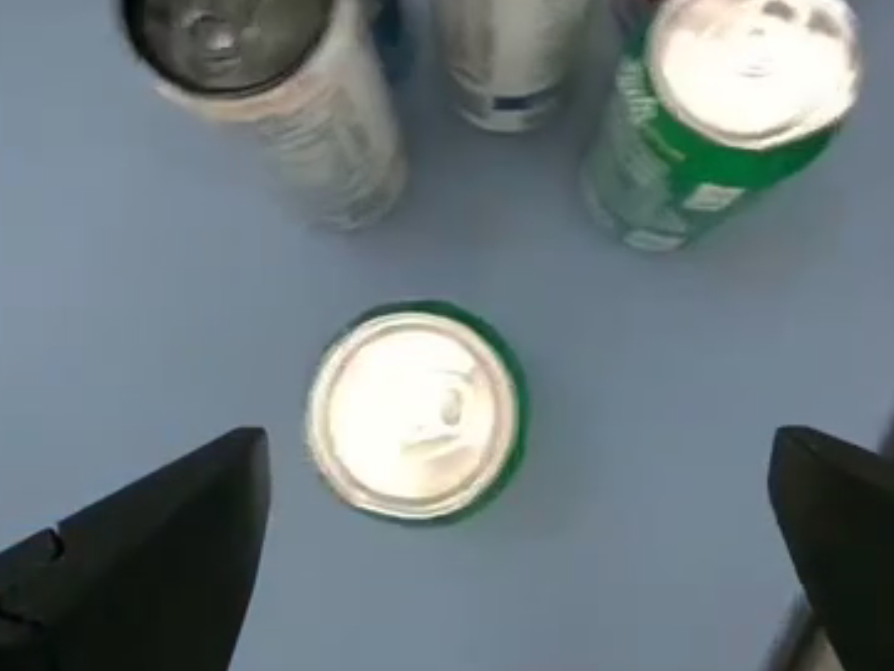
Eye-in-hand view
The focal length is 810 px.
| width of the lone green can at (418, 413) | 2.3 inches |
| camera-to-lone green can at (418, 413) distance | 8.4 inches |
